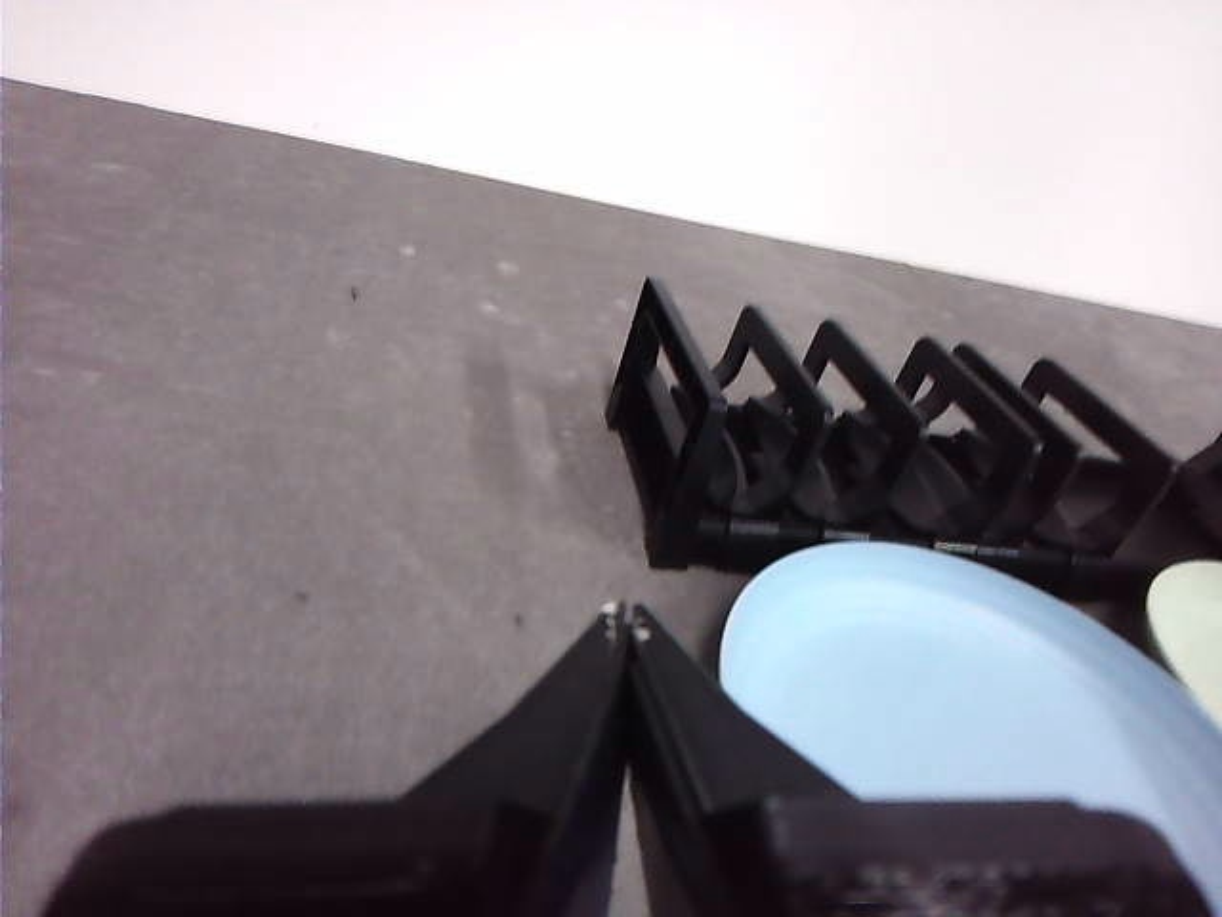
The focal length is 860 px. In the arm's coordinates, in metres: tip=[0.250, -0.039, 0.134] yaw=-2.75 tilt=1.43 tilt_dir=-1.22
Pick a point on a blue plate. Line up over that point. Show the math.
Blue plate: pixel (953, 709)
Spot straight below the gripper: below the picture
Offset right in the picture ~ 0.161 m
Offset up in the picture ~ 0.141 m
Picture right, in the arm's axes = (cos(yaw), sin(yaw)) = (cos(-2.75), sin(-2.75)) = (-0.924, -0.382)
Picture up, in the arm's axes = (-sin(yaw), cos(yaw)) = (0.382, -0.924)
Move = offset right * picture right + offset up * picture up = 0.161 * (-0.924, -0.382) + 0.141 * (0.382, -0.924) = (-0.095, -0.192) m
Target = tip + move = (0.250, -0.039) + (-0.095, -0.192) = (0.155, -0.231) m
Distance to move = sqrt((-0.095)**2 + (-0.192)**2) = 0.214 m
Lined up already (within 0.02 m)? 0.214 >= 0.02, so no
